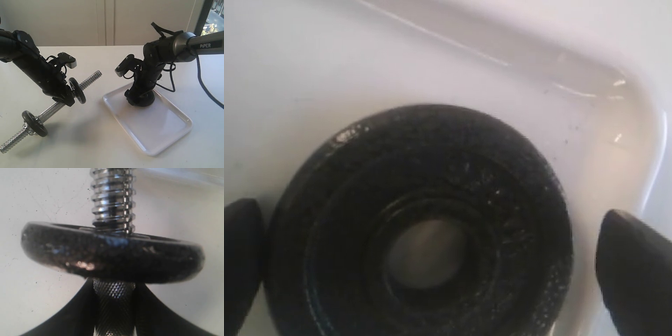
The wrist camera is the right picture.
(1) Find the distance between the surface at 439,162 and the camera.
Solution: 12.2cm
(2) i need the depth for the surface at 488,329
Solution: 13.4cm
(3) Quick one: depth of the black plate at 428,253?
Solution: 13.4cm
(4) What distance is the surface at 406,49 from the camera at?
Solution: 12.9cm
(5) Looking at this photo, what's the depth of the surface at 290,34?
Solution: 12.1cm
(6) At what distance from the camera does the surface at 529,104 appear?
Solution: 14.1cm
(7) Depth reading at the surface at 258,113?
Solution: 12.2cm
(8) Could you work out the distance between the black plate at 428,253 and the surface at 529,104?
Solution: 5.8cm
